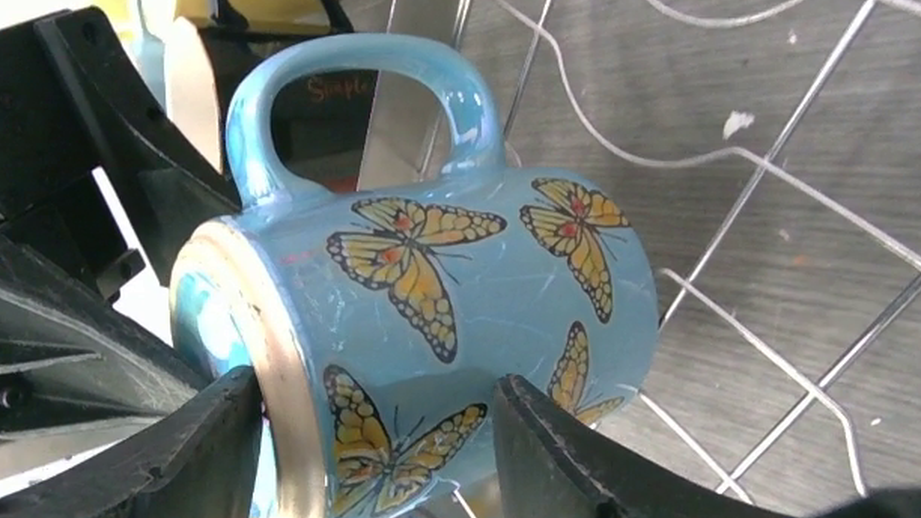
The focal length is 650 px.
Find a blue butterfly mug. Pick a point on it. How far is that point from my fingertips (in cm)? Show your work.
Where the fingertips would meet: pixel (376, 386), depth ≈ 14.9 cm
Blue butterfly mug: pixel (390, 295), depth ≈ 13.7 cm
Forward = object depth − fingertip depth = 13.7 − 14.9 = -1.2 cm
Right of the fingertips ≈ 0.3 cm
Down from the fingertips ≈ -2.1 cm
Distance = √(forward² + right² + down²) = √((-1.2)² + 0.3² + (-2.1)²) = 2.4 cm
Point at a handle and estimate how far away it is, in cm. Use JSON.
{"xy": [417, 57], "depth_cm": 17.0}
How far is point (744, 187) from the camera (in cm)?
20.3
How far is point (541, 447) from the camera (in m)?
0.101
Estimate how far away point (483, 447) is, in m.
0.150
